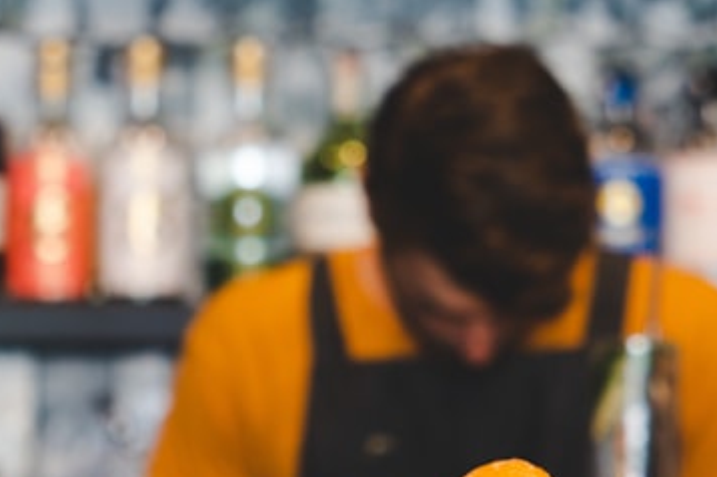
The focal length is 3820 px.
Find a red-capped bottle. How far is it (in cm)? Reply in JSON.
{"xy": [51, 195], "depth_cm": 317.0}
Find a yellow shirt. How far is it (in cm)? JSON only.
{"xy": [277, 361], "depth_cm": 297.4}
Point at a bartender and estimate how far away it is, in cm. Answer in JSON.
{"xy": [457, 339], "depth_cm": 293.9}
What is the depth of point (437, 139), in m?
2.81
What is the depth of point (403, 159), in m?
2.83
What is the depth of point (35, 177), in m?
3.17
